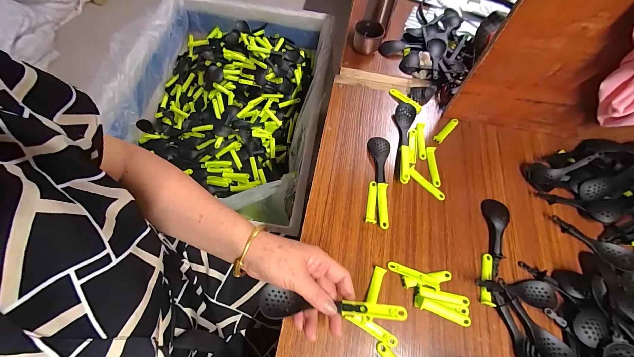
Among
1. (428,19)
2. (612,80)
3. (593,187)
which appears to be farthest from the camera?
(428,19)

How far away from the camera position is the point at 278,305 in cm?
33.9

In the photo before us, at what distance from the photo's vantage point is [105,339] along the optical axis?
20.2 centimetres

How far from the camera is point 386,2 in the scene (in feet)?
1.867

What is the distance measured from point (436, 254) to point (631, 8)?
1.340 ft

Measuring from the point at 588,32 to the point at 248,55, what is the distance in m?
0.835

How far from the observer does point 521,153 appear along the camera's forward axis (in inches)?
20.47

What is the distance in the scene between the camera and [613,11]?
0.350 metres

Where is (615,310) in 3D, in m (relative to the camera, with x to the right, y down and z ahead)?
(0.403, 0.178, 0.362)

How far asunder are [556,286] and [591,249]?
0.108m

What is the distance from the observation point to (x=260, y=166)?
85.0 centimetres

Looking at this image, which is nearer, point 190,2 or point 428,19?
point 428,19

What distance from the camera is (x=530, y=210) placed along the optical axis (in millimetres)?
459

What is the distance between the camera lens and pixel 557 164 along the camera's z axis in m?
0.500

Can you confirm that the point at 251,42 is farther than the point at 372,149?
Yes

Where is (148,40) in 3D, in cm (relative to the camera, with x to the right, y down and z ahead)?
(-55.5, -45.3, 88.1)

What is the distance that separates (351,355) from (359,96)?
45.3cm

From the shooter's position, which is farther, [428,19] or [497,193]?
[428,19]

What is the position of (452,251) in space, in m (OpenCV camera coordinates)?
(0.214, 0.115, 0.423)

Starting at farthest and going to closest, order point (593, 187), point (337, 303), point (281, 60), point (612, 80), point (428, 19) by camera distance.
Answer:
point (281, 60), point (428, 19), point (593, 187), point (612, 80), point (337, 303)

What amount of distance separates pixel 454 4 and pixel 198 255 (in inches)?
34.48

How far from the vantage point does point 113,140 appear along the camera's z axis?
0.335 metres

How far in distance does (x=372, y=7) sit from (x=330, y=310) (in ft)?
2.034
